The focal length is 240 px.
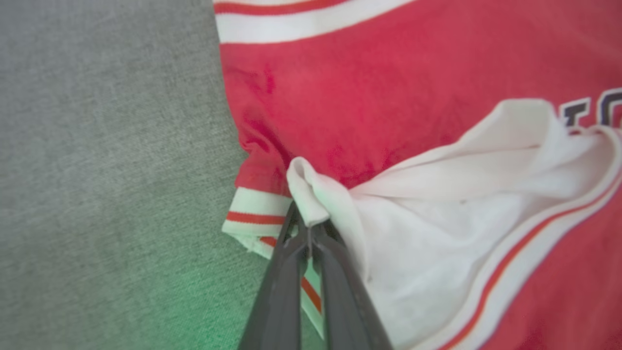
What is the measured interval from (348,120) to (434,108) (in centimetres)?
4.3

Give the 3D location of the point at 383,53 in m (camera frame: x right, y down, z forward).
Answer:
(0.037, -0.055, 0.115)

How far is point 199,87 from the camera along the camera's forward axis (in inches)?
4.54

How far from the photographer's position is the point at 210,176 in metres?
0.111

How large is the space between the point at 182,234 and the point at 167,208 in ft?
0.045

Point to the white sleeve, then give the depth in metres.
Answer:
(427,228), 0.098 metres

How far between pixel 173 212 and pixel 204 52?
0.259 ft

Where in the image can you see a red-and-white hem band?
(255, 216)

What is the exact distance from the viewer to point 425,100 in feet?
0.371

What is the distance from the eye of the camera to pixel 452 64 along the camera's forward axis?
11.5cm

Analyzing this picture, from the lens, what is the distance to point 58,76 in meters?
0.111

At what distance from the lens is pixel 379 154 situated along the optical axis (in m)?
0.109

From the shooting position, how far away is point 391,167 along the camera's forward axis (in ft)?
0.349

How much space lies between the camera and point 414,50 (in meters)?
0.115

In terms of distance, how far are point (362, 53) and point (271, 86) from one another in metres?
0.047

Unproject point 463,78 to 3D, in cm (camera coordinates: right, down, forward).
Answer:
(7.7, -4.3, 11.5)
